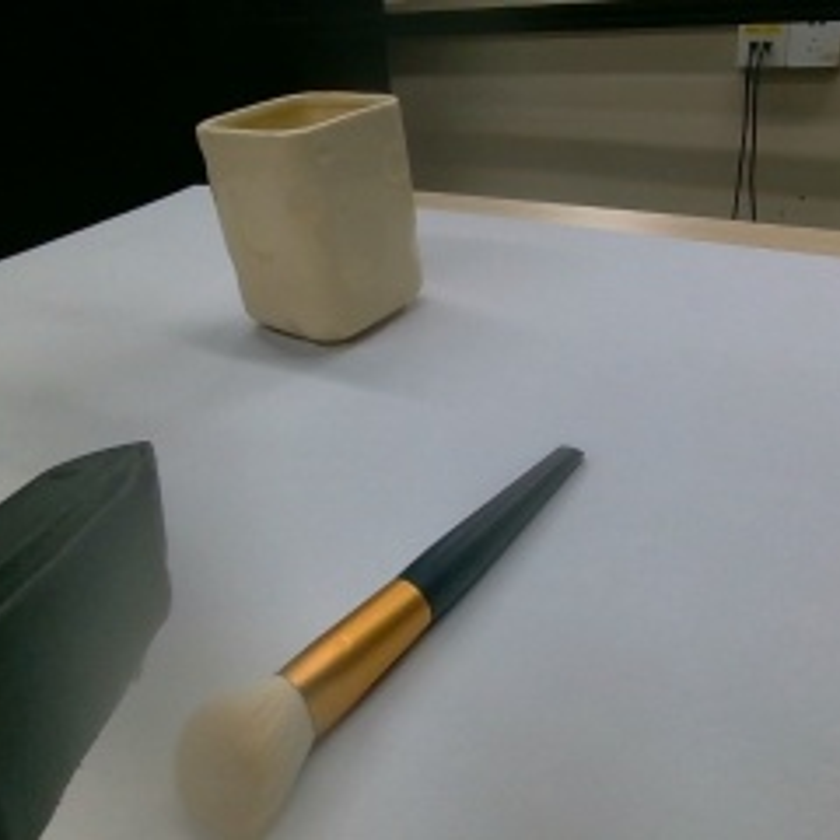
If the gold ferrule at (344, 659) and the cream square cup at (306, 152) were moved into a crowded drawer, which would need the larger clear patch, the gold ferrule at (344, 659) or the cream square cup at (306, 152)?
The cream square cup.

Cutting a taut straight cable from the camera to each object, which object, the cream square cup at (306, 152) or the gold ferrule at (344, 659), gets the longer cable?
The cream square cup.

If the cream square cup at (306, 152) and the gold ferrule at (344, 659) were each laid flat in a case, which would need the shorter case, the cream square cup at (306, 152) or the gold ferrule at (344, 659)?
The gold ferrule.

